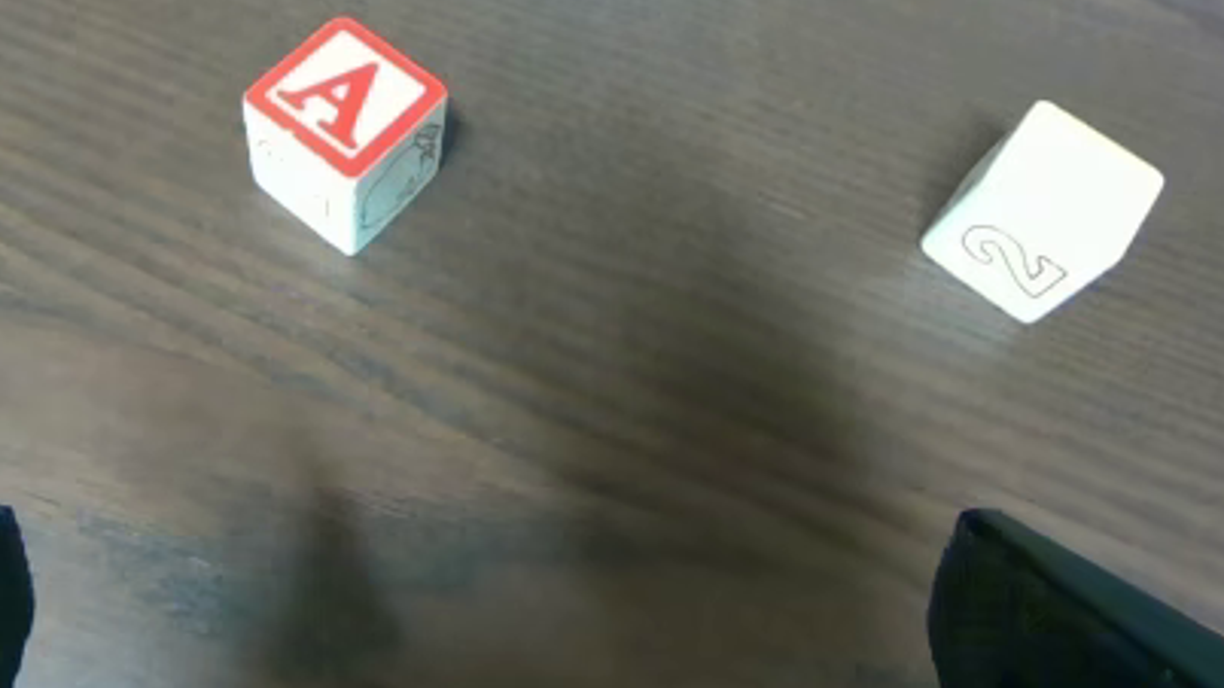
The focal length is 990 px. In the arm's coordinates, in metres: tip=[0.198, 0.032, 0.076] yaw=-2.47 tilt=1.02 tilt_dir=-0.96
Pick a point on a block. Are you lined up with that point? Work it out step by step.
Block: at (1036, 223)
Going straight down, the gripper lands at: (407, 675)
Error right in the image ≈ 0.124 m
Error up in the image ≈ 0.083 m
Image right, in the arm's axes = (cos(yaw), sin(yaw)) = (cos(-2.47), sin(-2.47)) = (-0.783, -0.622)
Image up, in the arm's axes = (-sin(yaw), cos(yaw)) = (0.622, -0.783)
Move = error right × image right + error up × image up = 0.124 × (-0.783, -0.622) + 0.083 × (0.622, -0.783) = (-0.045, -0.142) m
Target = tip + move = (0.198, 0.032) + (-0.045, -0.142) = (0.153, -0.110) m
Length of the move = √((-0.045)² + (-0.142)²) = 0.149 m
Lined up (within 0.02 m)? 0.149 ≥ 0.02, so no
